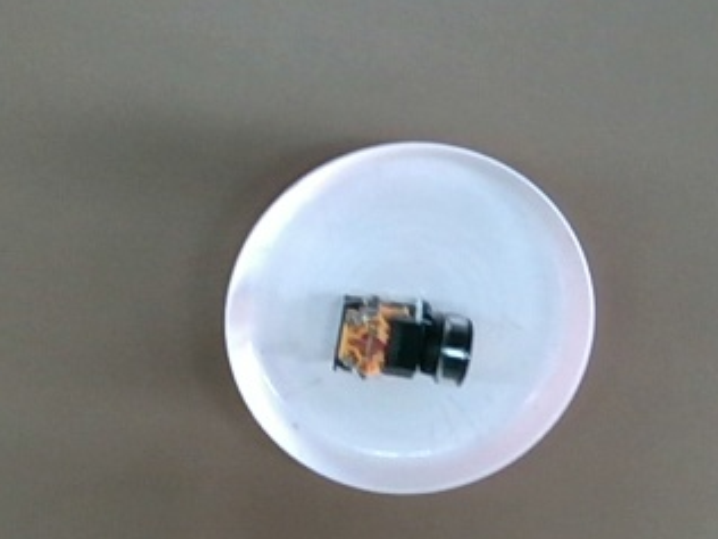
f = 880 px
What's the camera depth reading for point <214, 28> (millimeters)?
Depth: 417 mm.

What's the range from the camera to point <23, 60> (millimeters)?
About 417 mm from the camera.

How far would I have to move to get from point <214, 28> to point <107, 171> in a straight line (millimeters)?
Close to 86 mm.

